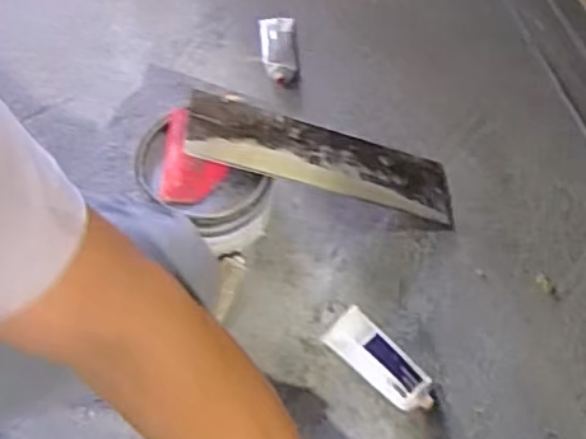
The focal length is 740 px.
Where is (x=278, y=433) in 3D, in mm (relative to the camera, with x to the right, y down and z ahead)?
(-8, 123, 426)

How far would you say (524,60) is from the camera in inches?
36.71

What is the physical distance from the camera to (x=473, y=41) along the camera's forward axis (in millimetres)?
965

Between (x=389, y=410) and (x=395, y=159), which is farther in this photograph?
(x=395, y=159)

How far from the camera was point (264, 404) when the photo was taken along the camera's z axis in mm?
418

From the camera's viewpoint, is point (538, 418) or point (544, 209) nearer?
point (538, 418)

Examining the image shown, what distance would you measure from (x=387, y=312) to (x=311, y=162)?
0.19m

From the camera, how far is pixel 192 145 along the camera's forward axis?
772 mm

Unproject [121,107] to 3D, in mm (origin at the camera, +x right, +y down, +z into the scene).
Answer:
(-213, -139, 927)

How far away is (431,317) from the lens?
0.84 meters

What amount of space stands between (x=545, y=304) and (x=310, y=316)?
0.27 meters

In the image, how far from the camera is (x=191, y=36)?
957mm

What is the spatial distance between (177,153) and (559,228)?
1.513ft

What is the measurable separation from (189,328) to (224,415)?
58 millimetres

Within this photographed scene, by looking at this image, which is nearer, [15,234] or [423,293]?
[15,234]

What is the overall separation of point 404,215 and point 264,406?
0.50 metres

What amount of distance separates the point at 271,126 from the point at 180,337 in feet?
1.53

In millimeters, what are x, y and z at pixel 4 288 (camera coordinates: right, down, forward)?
(-126, 30, 323)

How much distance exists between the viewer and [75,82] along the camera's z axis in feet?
3.07

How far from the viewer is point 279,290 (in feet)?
2.80

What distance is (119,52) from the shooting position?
3.133ft

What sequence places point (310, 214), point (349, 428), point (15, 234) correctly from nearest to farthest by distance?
point (15, 234) → point (349, 428) → point (310, 214)

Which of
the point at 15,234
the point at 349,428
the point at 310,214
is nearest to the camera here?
the point at 15,234
